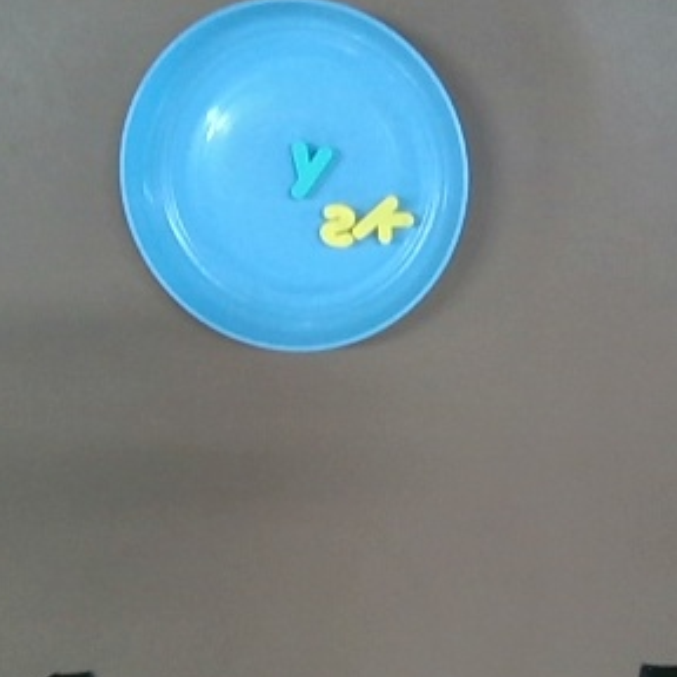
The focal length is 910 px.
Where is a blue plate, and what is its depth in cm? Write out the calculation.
Pixel: (236, 273)
Edge pixels: (121, 173), (468, 173)
Span in pixels = 468 - 121 = 347 px
Actual span ≈ 19.6 cm
Depth = focal length * actual span / span in pixels = 910 * 19.6 / 347 = 51.4 cm
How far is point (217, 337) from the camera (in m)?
0.558
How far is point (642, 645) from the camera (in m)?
0.593
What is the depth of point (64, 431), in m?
0.573
